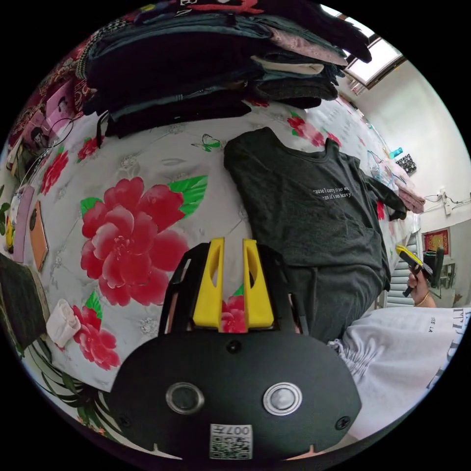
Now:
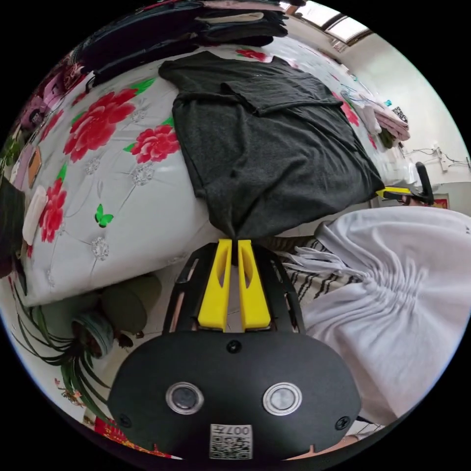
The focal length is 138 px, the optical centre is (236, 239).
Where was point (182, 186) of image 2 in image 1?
hidden
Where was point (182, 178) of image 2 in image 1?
hidden
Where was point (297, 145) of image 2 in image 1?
[341, 298]
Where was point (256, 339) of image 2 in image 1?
on the gripper
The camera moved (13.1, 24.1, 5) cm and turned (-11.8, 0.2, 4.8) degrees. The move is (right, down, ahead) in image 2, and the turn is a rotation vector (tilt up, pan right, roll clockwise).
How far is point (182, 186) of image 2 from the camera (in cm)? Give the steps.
In image 1: hidden, so can't triangulate
Depth ≈ 17.5 cm
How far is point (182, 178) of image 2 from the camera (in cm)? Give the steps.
In image 1: hidden, so can't triangulate
Depth ≈ 17.4 cm
